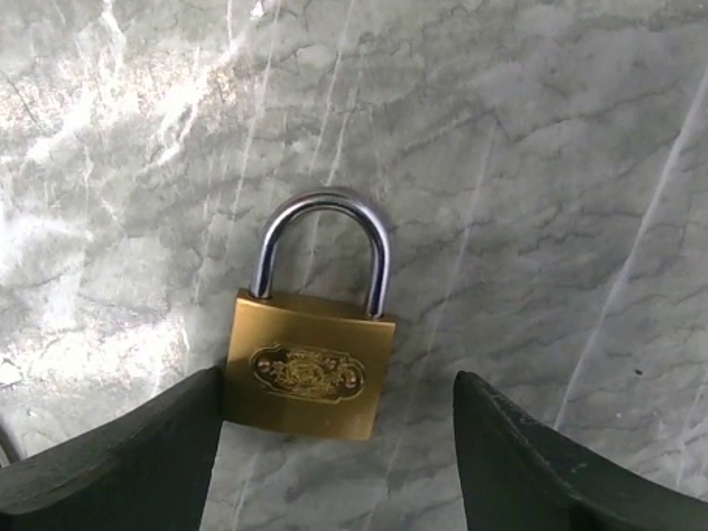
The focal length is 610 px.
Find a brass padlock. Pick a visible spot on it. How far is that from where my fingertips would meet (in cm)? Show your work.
Where the fingertips would meet: at (334, 383), depth ≈ 14.9 cm
Brass padlock: at (307, 365), depth ≈ 14.3 cm
Forward = object depth - fingertip depth = 14.3 - 14.9 = -0.6 cm
Right of the fingertips ≈ -0.6 cm
Down from the fingertips ≈ -0.5 cm
Distance = sqrt(forward^2 + right^2 + down^2) = sqrt((-0.6)^2 + (-0.6)^2 + (-0.5)^2) = 1.0 cm
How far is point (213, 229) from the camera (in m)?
0.141
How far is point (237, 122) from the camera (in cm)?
13.4
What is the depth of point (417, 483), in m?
0.164
